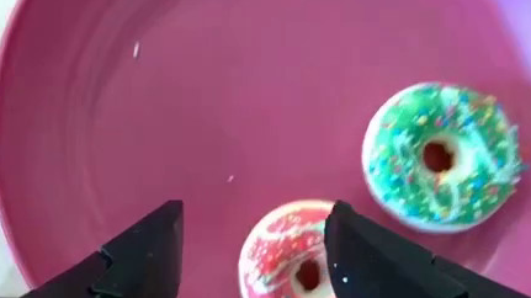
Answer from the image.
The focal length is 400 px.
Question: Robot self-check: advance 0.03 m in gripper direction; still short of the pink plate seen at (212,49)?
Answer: yes

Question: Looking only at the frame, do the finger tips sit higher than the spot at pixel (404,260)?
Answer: yes

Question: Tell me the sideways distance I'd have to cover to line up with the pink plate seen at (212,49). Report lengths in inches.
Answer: left by 0.6 in

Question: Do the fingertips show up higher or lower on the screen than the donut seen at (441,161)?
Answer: lower

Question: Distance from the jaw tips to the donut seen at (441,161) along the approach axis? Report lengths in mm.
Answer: 32 mm

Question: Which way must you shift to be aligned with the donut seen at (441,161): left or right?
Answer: right

